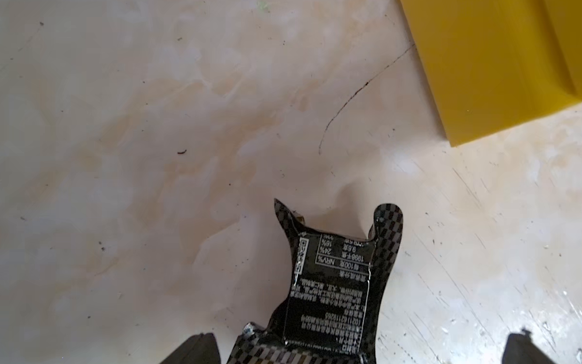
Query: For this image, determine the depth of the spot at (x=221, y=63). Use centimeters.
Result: About 15.3 cm.
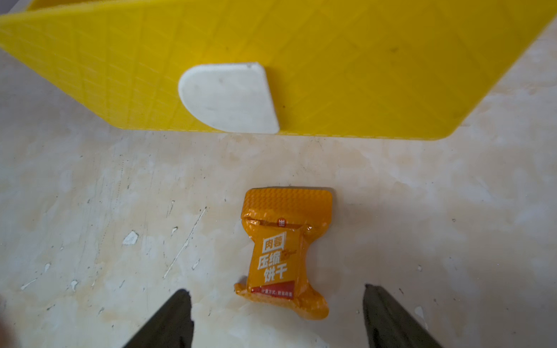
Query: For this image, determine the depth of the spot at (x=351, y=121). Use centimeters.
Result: About 9.9 cm.
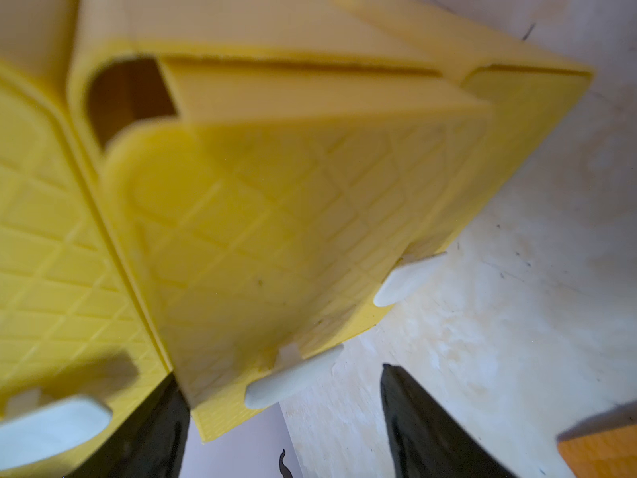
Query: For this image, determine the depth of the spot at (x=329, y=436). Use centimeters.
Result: About 37.8 cm.
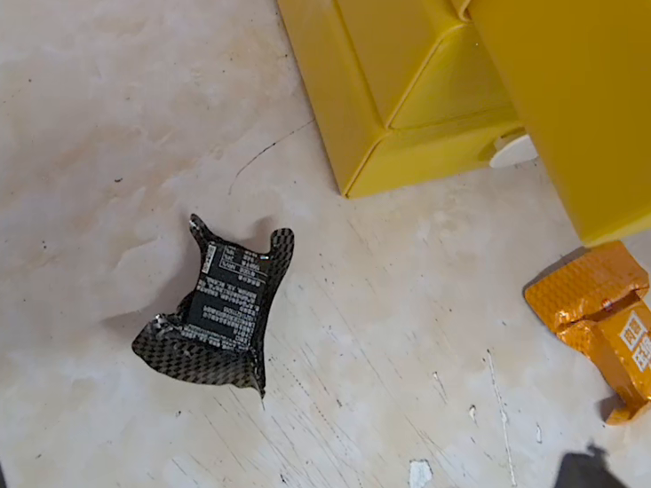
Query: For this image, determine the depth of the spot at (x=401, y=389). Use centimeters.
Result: About 31.5 cm.
